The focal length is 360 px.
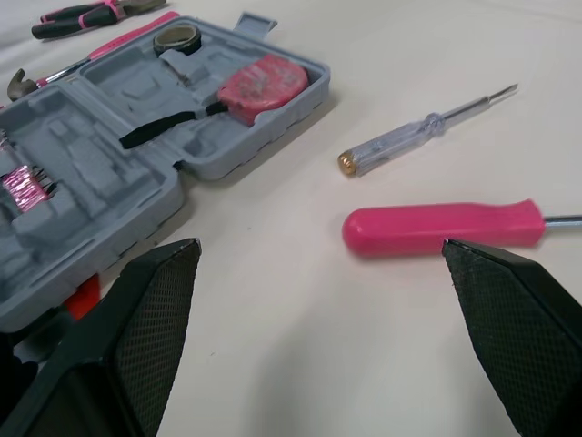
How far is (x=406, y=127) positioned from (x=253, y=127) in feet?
0.303

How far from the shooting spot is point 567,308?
0.201 feet

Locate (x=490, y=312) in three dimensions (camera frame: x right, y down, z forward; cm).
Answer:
(4.5, 2.1, 7.8)

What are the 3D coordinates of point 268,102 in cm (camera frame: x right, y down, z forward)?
(-1.4, -7.6, 23.0)

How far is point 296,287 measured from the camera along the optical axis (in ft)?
0.535

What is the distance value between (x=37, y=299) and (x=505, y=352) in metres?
0.190

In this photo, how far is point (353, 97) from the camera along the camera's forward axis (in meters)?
0.238

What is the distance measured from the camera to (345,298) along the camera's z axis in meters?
0.156

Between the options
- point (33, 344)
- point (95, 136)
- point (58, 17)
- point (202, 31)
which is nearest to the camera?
point (33, 344)

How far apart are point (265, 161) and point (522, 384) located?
17.4cm

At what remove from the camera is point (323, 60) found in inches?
10.79

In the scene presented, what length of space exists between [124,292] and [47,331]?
13.8 cm

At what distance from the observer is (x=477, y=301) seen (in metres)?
0.083

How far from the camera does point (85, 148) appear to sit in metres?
0.247

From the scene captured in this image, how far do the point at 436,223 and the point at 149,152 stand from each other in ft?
0.568

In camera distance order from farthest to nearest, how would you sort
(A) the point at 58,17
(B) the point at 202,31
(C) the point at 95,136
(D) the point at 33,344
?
(A) the point at 58,17, (B) the point at 202,31, (C) the point at 95,136, (D) the point at 33,344

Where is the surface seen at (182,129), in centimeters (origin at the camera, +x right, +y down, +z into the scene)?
(-7.2, -5.9, 23.5)

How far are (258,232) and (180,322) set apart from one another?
102 millimetres

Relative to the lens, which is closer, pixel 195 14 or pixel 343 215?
pixel 343 215

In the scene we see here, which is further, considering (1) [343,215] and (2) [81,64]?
(2) [81,64]

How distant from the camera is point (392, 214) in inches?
6.54

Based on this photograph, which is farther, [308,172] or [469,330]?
[308,172]

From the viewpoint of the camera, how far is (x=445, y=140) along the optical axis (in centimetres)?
20.2
